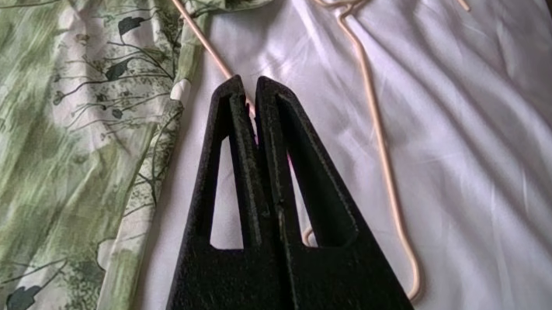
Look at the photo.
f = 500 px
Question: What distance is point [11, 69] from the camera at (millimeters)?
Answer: 345 mm.

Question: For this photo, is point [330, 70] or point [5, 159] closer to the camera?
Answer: Point [5, 159].

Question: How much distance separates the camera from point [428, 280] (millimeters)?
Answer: 315 mm.

